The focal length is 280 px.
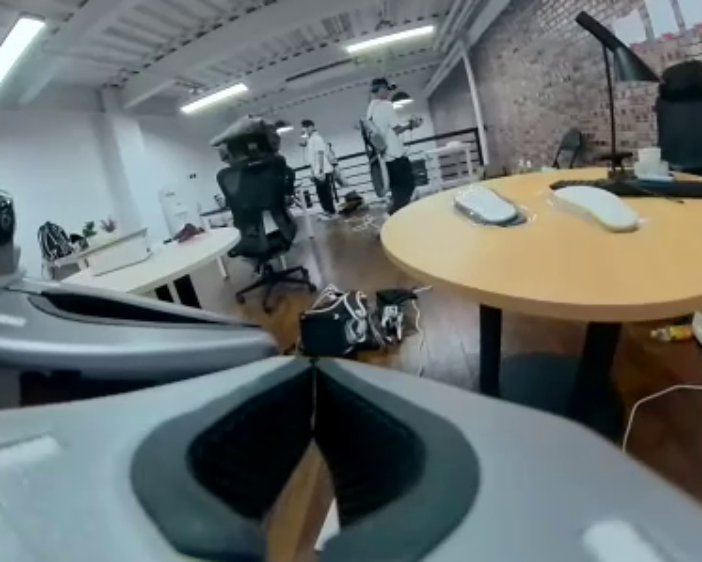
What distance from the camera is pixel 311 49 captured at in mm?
3918

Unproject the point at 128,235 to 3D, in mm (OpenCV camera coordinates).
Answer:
(-2636, -438, 2772)

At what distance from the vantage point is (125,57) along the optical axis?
2.232 metres

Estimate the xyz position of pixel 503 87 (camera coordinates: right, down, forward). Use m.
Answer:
(2.285, -2.635, 3.271)

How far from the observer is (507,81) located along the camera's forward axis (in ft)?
10.172

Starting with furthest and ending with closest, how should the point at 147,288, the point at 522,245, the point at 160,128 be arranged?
1. the point at 160,128
2. the point at 147,288
3. the point at 522,245

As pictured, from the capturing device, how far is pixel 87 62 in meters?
1.892

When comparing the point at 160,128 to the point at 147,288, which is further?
the point at 160,128

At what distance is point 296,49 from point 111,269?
15.614 ft

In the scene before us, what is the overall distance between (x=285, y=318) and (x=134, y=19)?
3424mm

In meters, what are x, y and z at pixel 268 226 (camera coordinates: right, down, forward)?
(-0.578, -0.372, 1.903)

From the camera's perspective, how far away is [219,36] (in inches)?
97.15

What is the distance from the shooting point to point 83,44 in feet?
4.391

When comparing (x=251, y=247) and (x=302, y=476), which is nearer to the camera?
(x=302, y=476)

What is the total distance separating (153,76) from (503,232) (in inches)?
183.45

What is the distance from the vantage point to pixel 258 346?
10.7 cm

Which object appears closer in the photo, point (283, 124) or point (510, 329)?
point (510, 329)

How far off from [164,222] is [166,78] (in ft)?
7.831

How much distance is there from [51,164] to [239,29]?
3.025 metres

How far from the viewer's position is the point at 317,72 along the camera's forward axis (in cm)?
430.6

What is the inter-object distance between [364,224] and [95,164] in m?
4.094

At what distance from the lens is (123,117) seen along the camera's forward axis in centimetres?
308.3

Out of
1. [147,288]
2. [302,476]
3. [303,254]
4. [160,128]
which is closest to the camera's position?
[147,288]
